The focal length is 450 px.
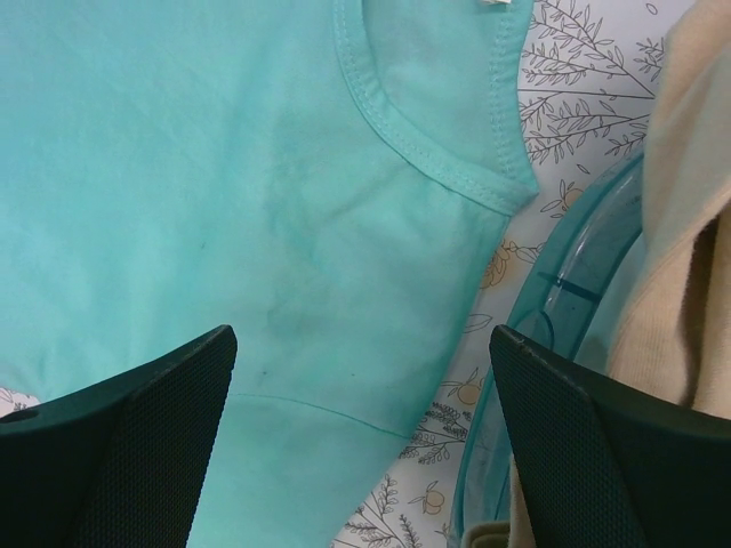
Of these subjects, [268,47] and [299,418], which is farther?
[299,418]

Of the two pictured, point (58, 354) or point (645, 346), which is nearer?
point (645, 346)

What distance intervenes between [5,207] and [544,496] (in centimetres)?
28.1

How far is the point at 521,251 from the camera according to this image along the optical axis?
8.37 inches

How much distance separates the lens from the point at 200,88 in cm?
21.7

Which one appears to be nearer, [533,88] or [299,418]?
[533,88]

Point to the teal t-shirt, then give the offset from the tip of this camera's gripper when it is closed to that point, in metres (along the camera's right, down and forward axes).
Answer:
(229, 171), offset (-0.066, -0.072, 0.072)

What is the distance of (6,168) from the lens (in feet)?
0.759

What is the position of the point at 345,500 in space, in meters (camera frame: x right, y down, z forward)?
(-0.011, 0.118, 0.238)

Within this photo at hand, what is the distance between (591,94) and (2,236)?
0.304 metres

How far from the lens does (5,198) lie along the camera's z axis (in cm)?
23.3

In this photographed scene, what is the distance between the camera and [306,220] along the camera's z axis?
0.723ft

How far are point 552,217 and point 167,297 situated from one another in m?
0.196

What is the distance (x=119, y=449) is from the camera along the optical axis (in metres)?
0.080

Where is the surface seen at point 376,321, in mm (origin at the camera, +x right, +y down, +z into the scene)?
(5, 21, 224)

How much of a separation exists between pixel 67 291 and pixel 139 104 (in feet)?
0.347

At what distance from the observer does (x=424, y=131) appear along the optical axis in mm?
210

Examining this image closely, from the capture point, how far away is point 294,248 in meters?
0.223
